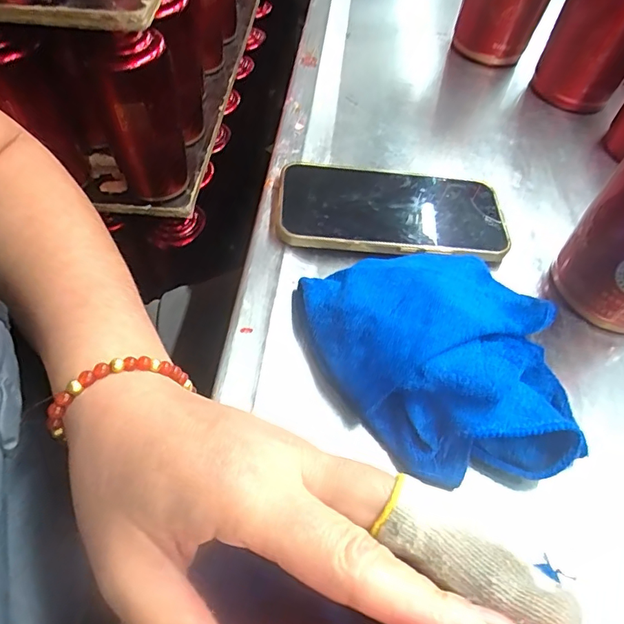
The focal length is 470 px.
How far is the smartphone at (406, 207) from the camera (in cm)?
33.1
